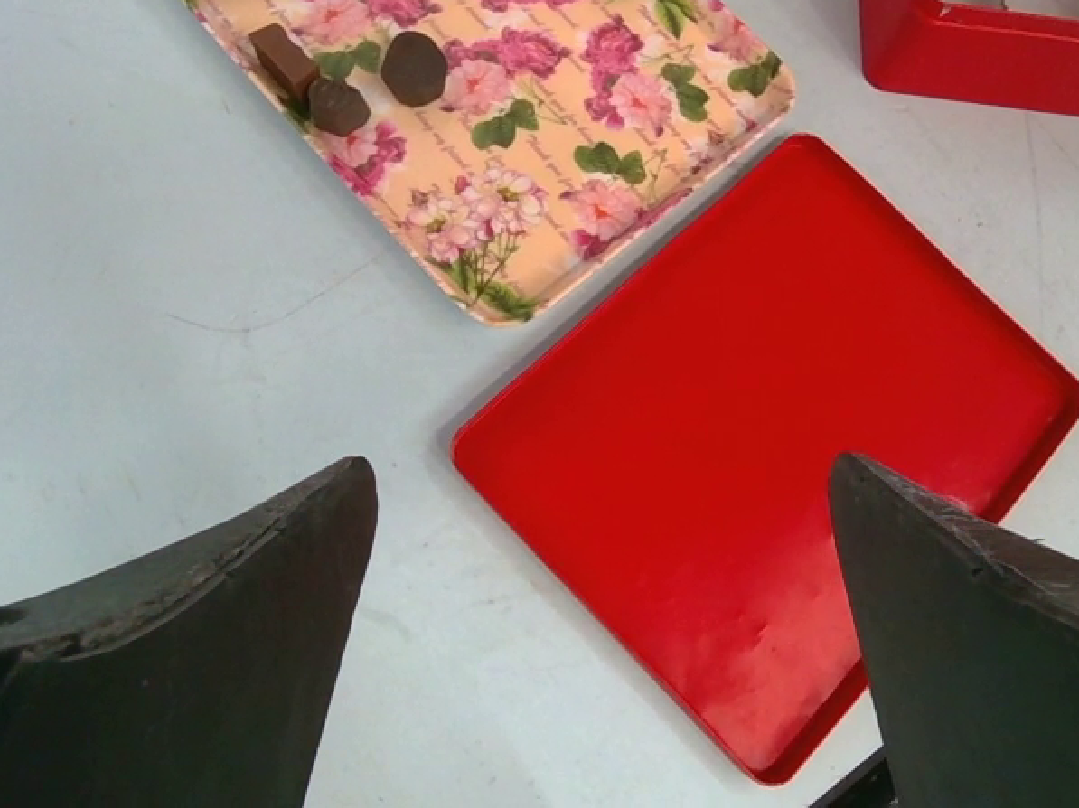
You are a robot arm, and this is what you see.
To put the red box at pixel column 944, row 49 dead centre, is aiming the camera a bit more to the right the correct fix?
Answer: yes
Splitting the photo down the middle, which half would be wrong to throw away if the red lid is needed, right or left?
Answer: right
